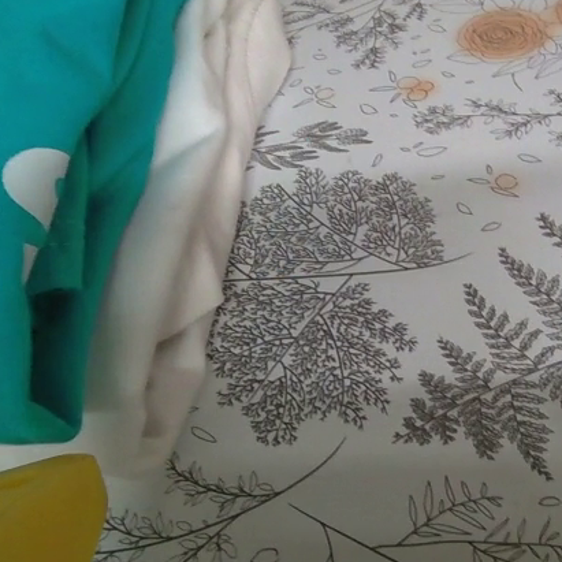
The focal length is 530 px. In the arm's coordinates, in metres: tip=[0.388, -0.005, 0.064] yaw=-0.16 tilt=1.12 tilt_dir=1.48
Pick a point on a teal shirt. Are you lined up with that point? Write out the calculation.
Teal shirt: pixel (12, 157)
Spot straight below the gripper: (395, 536)
Error right in the image: about -0.067 m
Error up in the image: about 0.055 m
Image right, in the arm's axes = (cos(yaw), sin(yaw)) = (cos(-0.16), sin(-0.16)) = (0.987, -0.159)
Image up, in the arm's axes = (-sin(yaw), cos(yaw)) = (0.159, 0.987)
Move = error right * image right + error up * image up = -0.067 * (0.987, -0.159) + 0.055 * (0.159, 0.987) = (-0.057, 0.065) m
Target = tip + move = (0.388, -0.005) + (-0.057, 0.065) = (0.331, 0.060) m
Length of the move = sqrt((-0.057)^2 + 0.065^2) = 0.086 m
Lined up (within 0.02 m)? 0.086 >= 0.02, so no
